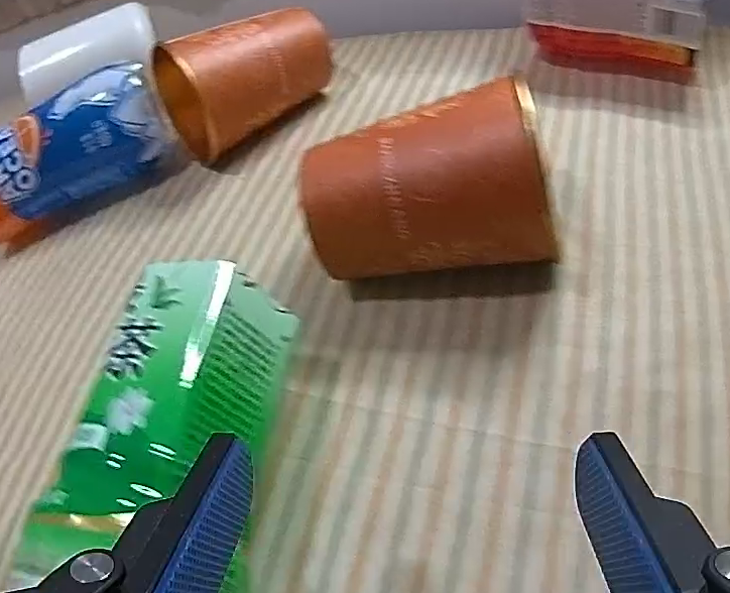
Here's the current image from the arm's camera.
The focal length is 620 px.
Tell me how far it is between pixel (344, 227) and the green tea bottle at (155, 420). Measure in inches. Answer in a sentence. It comes to 3.6 in.
Say which is nearer to the lens: the green tea bottle at (155, 420) or pixel (724, 307). Answer in a sentence. The green tea bottle at (155, 420) is in front.
please estimate depth for pixel (433, 96)
Measure in inches. Answer in a sentence. It's roughly 12.7 in from the lens.
